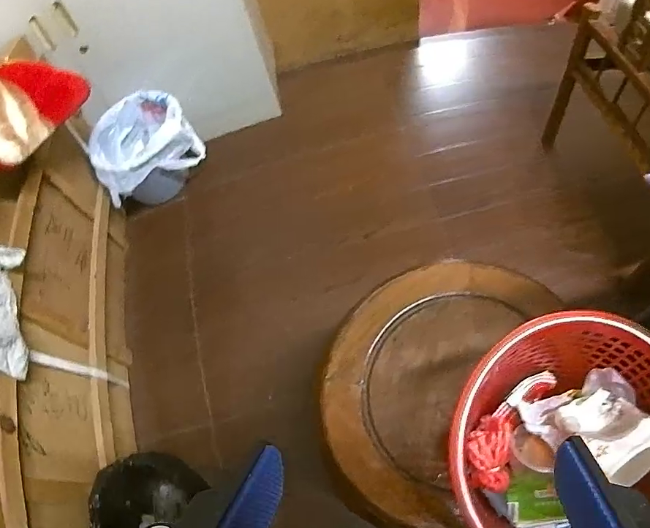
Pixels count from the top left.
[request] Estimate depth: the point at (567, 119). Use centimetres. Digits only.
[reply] 109.4
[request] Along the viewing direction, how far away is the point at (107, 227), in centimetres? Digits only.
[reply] 104.0
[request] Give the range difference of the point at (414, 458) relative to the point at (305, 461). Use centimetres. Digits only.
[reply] -38.7
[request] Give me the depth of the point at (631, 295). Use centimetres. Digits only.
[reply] 82.5
